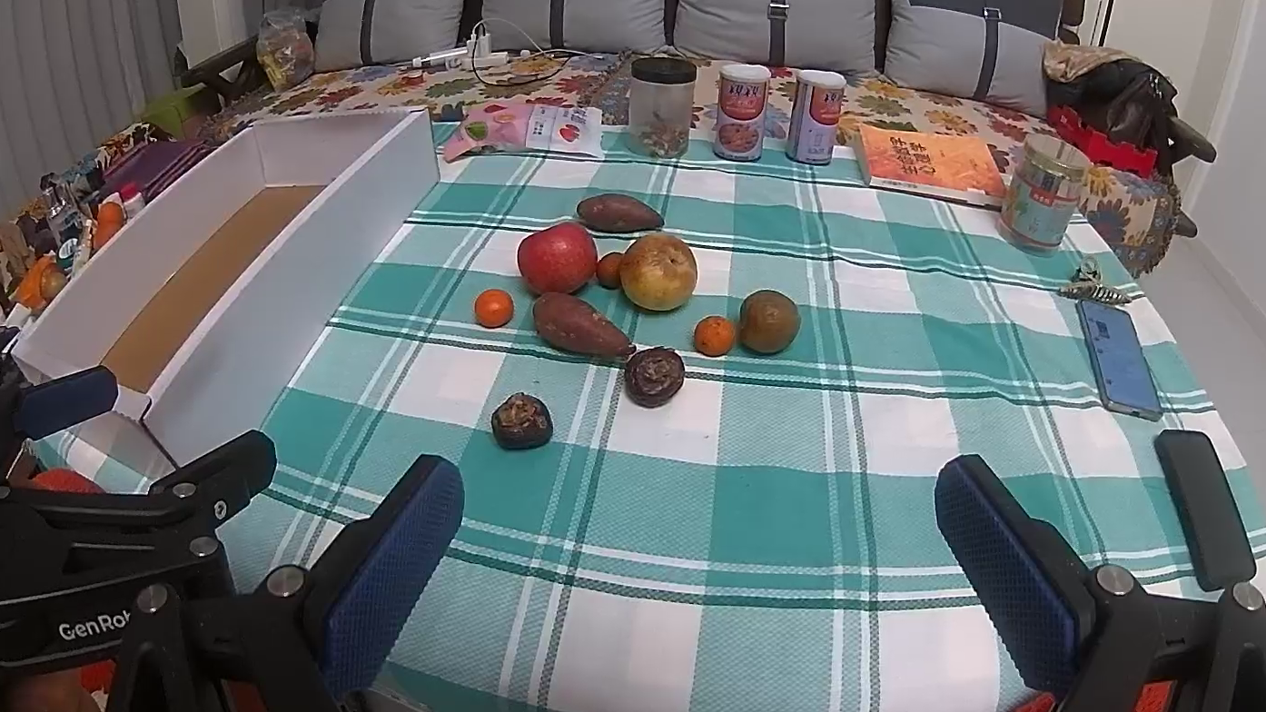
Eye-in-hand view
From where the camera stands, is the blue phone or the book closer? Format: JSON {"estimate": "blue phone"}
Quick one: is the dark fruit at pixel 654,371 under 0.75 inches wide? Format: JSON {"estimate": false}
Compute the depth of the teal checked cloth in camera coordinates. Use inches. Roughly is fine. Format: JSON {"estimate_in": 11}
